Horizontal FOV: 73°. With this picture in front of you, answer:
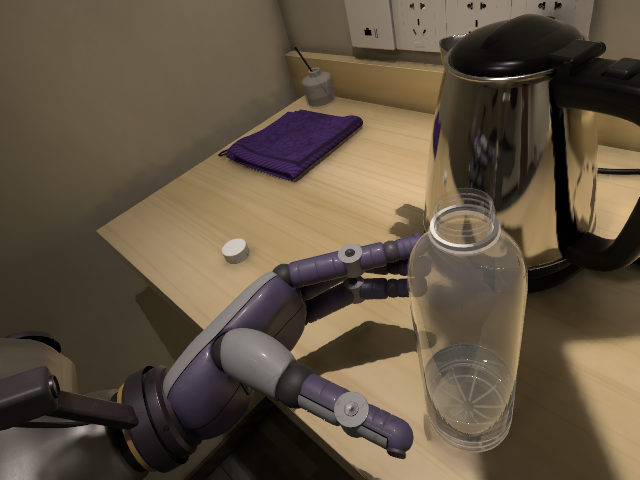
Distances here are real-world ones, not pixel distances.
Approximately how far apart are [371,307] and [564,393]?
0.554 feet

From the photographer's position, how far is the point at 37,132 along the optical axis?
0.588 meters

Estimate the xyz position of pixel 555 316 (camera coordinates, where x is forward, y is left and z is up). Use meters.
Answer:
(0.359, -0.197, -0.064)

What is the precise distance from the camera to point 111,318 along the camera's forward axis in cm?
76.0

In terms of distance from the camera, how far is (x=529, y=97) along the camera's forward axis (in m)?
0.287

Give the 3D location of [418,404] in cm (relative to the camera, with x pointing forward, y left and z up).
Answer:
(33.2, -7.6, -12.7)

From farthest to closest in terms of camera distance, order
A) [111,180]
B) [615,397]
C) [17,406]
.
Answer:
[111,180], [615,397], [17,406]

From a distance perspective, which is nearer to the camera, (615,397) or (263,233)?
(615,397)

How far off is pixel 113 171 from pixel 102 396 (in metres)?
0.494

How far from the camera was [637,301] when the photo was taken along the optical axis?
0.351 m

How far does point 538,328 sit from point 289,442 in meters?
0.912

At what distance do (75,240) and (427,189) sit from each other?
55.7 cm

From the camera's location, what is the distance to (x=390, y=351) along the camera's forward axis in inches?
14.63

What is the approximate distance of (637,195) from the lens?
1.430ft

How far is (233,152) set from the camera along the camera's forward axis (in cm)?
67.0

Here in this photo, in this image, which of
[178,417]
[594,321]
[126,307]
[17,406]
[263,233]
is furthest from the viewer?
[126,307]

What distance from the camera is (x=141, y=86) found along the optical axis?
661mm

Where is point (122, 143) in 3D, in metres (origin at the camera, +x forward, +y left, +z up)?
(0.671, 0.308, 0.151)

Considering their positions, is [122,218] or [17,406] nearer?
[17,406]

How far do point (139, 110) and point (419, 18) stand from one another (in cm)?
43.8

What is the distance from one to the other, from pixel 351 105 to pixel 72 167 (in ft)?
1.482

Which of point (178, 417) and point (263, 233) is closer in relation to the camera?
point (178, 417)

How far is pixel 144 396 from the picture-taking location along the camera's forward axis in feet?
0.853
